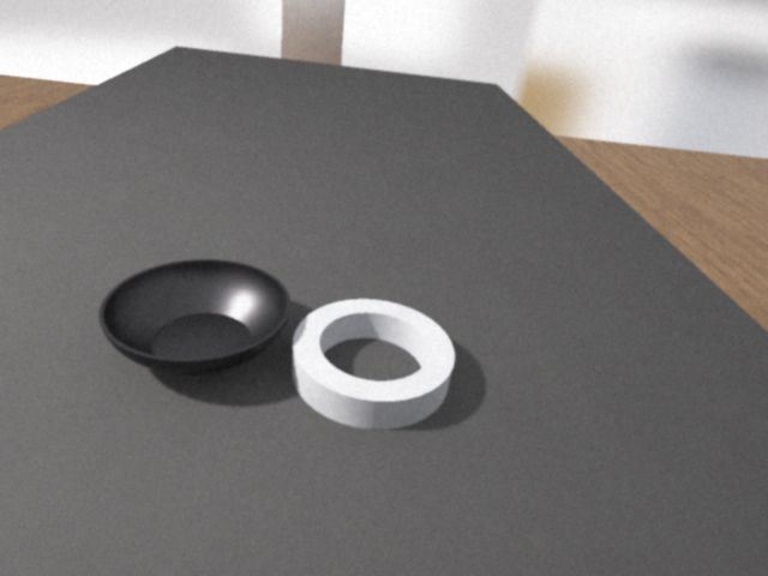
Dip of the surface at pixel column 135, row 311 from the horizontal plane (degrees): 48°
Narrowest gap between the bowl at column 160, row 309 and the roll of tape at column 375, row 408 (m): 0.008m
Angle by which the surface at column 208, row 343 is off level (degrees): 0°
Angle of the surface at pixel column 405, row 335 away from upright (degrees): 0°
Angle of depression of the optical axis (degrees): 31°
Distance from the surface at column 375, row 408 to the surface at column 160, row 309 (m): 0.183m
